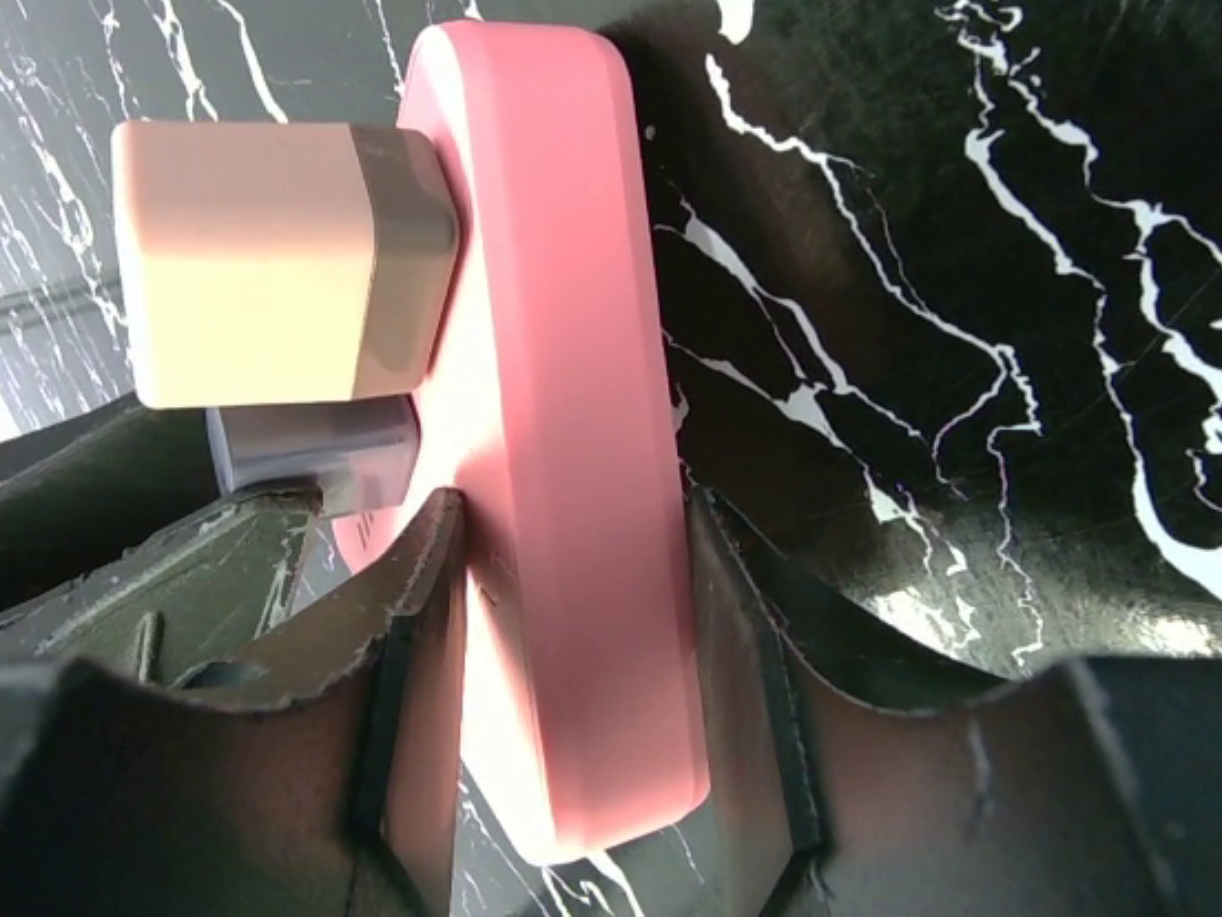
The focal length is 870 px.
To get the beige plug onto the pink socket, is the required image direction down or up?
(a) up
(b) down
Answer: (b) down
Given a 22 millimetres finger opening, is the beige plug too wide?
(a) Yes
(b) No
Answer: (a) Yes
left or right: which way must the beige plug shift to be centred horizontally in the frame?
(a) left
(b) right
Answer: (b) right
